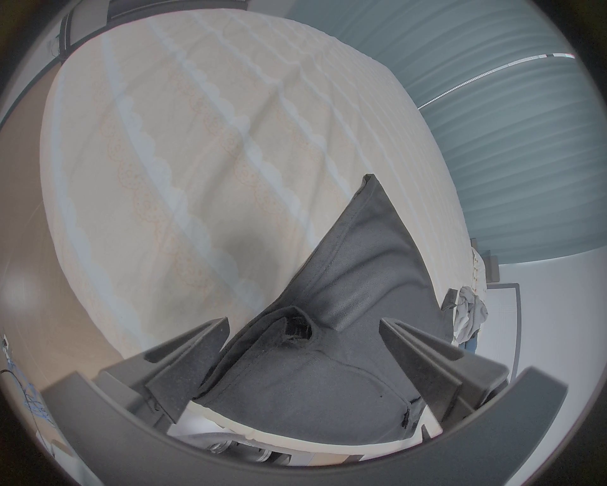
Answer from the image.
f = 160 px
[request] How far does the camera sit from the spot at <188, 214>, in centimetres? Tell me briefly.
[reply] Seen from the camera, the spot at <188, 214> lies at a depth of 9.7 centimetres.
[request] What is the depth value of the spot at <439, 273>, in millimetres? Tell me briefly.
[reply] Looking through the camera, the spot at <439, 273> is about 350 millimetres away.
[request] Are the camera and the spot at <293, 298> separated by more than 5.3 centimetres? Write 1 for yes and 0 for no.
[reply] 1
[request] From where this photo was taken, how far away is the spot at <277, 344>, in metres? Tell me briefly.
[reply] The range from the camera to the spot at <277, 344> is 0.113 metres.
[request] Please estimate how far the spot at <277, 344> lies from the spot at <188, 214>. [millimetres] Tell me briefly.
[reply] As the crow flies, the spot at <277, 344> to the spot at <188, 214> is 114 millimetres.
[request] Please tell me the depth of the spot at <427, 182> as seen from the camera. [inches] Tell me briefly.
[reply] In this image, the depth of the spot at <427, 182> is roughly 15.2 inches.
